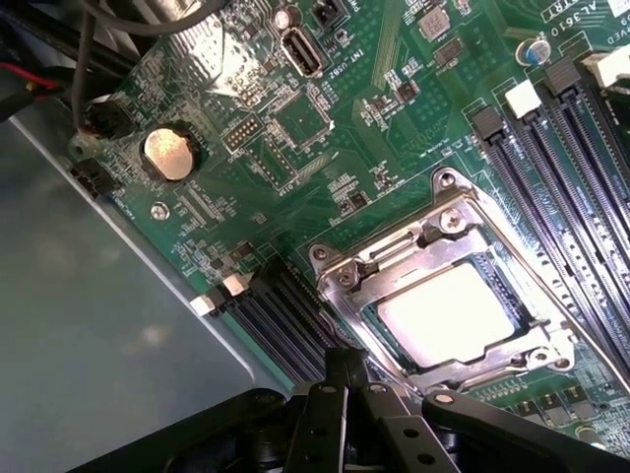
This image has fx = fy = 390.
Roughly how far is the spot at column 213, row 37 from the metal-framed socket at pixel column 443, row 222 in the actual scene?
102 millimetres
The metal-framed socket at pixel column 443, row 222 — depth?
138 millimetres
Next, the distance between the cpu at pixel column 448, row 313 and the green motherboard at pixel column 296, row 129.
91 millimetres
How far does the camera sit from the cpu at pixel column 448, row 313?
152 millimetres
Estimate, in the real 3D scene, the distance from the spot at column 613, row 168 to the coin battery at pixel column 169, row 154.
154 millimetres
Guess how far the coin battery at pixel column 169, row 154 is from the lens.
148 millimetres
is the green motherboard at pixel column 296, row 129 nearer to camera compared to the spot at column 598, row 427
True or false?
true
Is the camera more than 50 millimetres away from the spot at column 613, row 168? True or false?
true
